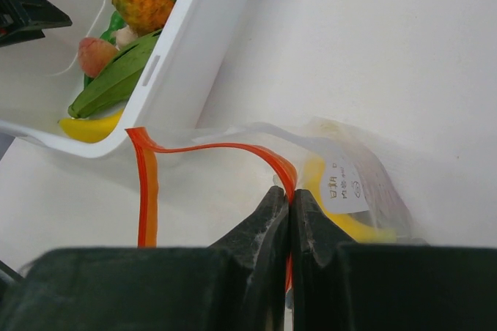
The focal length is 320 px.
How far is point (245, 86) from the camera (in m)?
0.482
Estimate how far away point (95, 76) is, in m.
0.518
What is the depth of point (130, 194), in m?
0.473
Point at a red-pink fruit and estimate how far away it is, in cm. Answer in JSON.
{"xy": [97, 52], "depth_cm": 50.4}
